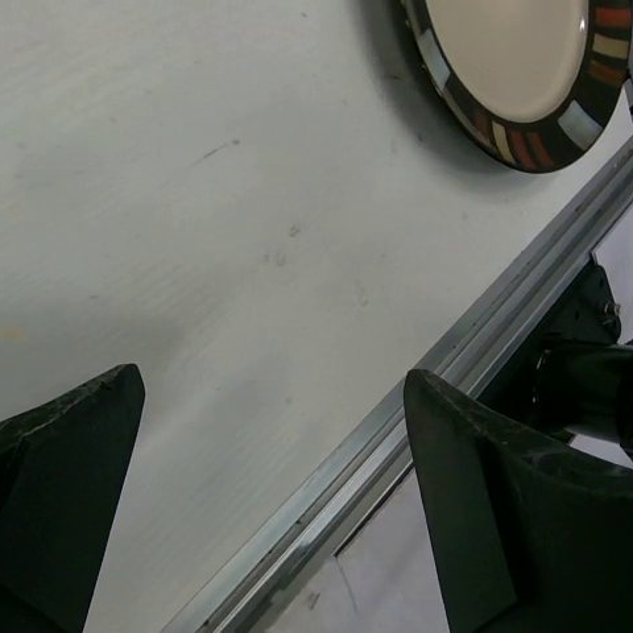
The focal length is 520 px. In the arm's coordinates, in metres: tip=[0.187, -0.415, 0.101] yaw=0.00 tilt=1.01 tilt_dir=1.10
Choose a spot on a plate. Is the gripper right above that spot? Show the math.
Plate: at (529, 73)
Going straight down, the gripper lands at: (165, 357)
Offset right in the picture ≈ 0.226 m
Offset up in the picture ≈ 0.166 m
Picture right, in the arm's axes = (cos(yaw), sin(yaw)) = (cos(0.00), sin(0.00)) = (1.000, 0.000)
Picture up, in the arm's axes = (-sin(yaw), cos(yaw)) = (0.000, 1.000)
Move = offset right * picture right + offset up * picture up = 0.226 * (1.000, 0.000) + 0.166 * (0.000, 1.000) = (0.226, 0.166) m
New position = tip + move = (0.187, -0.415) + (0.226, 0.166) = (0.413, -0.249) m
Length of the move = sqrt(0.226^2 + 0.166^2) = 0.280 m
Lined up (within 0.02 m)? 0.280 >= 0.02, so no
